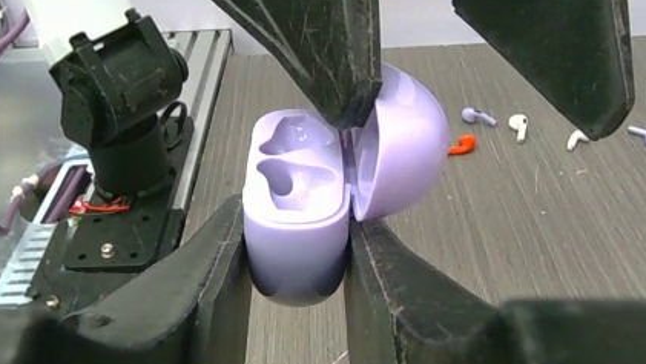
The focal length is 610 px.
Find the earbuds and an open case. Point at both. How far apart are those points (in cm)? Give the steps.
Earbuds: at (517, 126), depth ≈ 56.1 cm
Open case: at (301, 198), depth ≈ 11.3 cm
Gap in the image plane ≈ 19.9 cm
Depth gap = 56.1 − 11.3 = 44.8 cm
Total distance = √(gap in the image plane² + depth gap²) = √(19.9² + 44.8²) = 49.0 cm
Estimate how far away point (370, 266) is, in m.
0.097
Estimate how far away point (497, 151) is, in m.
0.538
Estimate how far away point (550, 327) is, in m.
0.033
